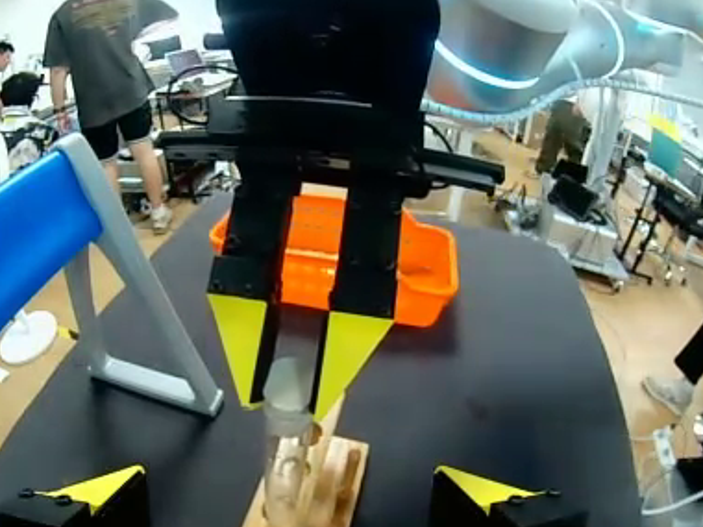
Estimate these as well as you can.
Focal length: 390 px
- The surface at column 485, row 429 vs the surface at column 289, row 108: is the first one nearer the camera?
- no
- The surface at column 481, row 259 vs the surface at column 559, row 361: is the first one nearer the camera?
- no
- The surface at column 398, row 74 vs the surface at column 481, row 400: is the first one nearer the camera?
- yes
- From this vantage point, how far off is the surface at column 193, row 50? Tell me briefly.
- It's about 232.1 cm away.
- how far is the surface at column 481, row 400 from the surface at column 485, row 429 in real life
Tell me briefly.
- 3.8 cm
- Measure how far the surface at column 481, row 259 and the surface at column 193, row 50 are from each other. Tell me briefly.
- 260.6 cm or so.
- Kindly provide the distance between the surface at column 289, row 108 and the surface at column 398, row 74. Tell me briefly.
- Approximately 4.1 cm.
